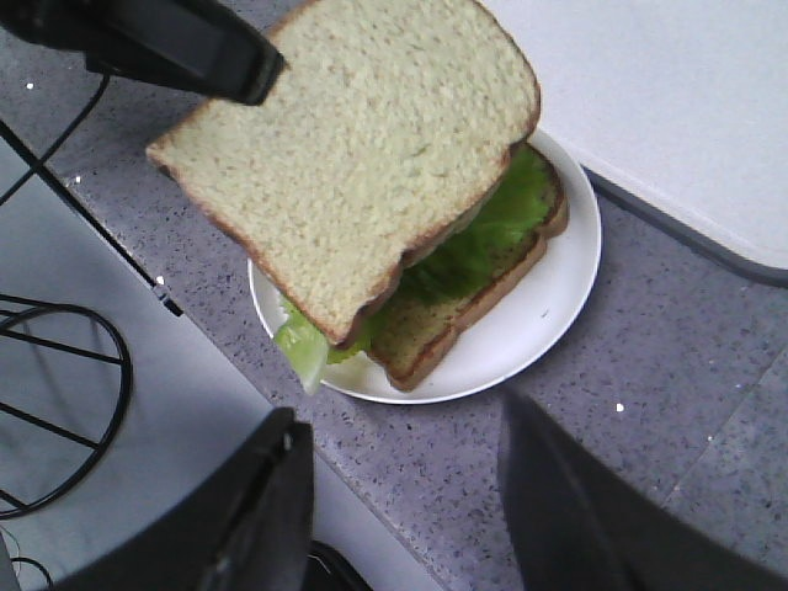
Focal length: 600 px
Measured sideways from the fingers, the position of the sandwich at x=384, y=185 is 6 mm to the left.
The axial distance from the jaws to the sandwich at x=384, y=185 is 149 mm.
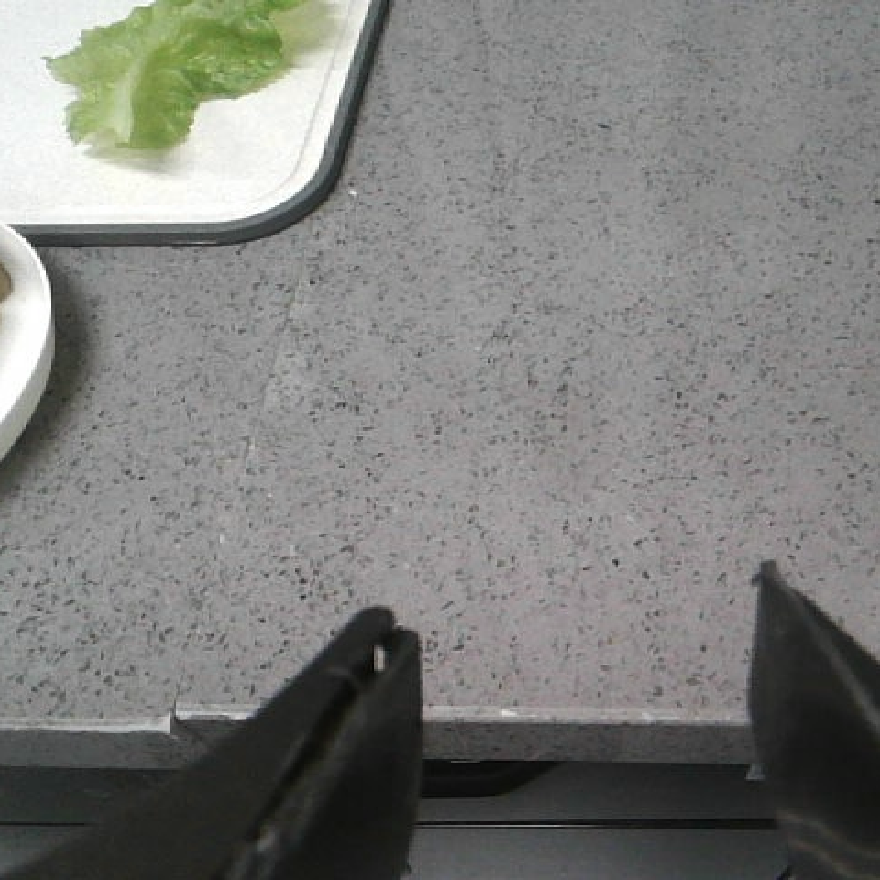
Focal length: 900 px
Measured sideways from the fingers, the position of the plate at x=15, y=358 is 202 mm to the left.
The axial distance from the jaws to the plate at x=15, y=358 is 216 mm.
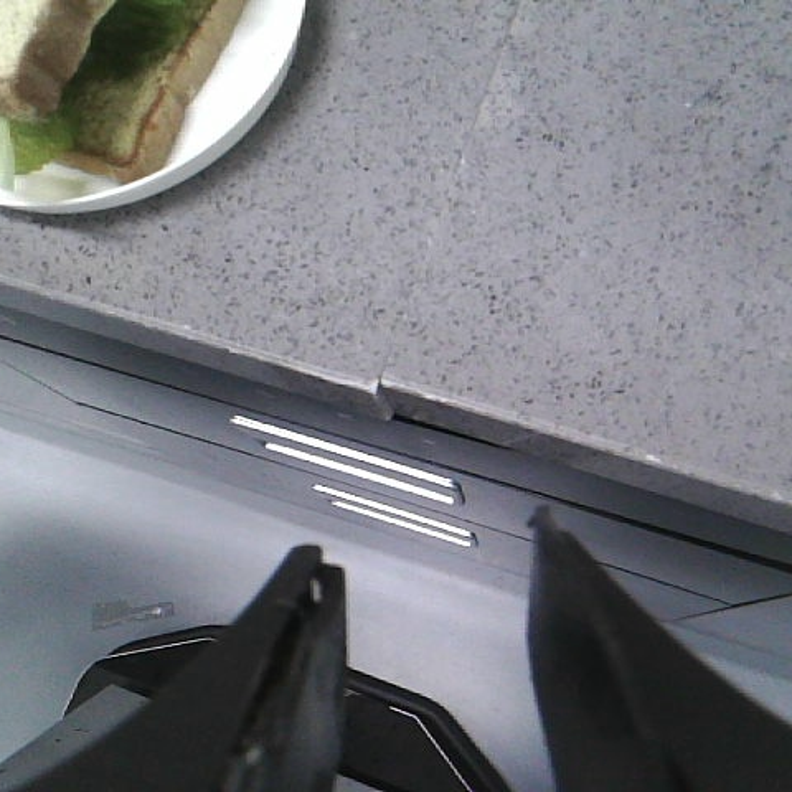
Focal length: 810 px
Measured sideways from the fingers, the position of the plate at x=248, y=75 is 72 mm to the left.
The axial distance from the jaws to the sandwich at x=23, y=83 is 171 mm.
